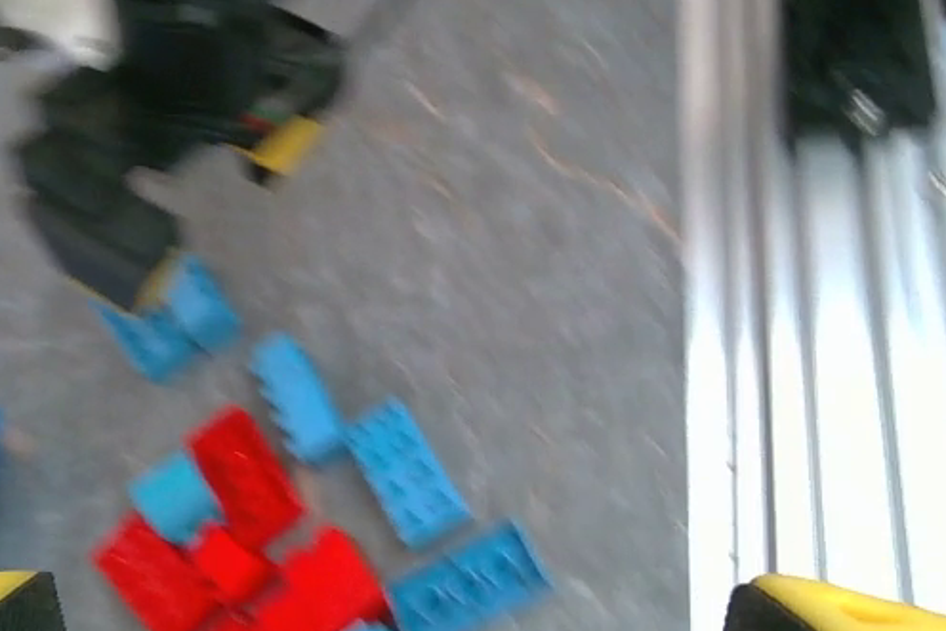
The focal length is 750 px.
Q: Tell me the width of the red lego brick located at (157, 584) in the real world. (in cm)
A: Close to 3.3 centimeters.
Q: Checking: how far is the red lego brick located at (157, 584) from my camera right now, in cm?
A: 34.7 centimeters, roughly.
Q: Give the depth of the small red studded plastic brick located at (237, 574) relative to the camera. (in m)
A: Looks like 0.328 meters.
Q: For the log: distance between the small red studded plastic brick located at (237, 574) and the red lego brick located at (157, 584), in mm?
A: About 46 millimeters apart.
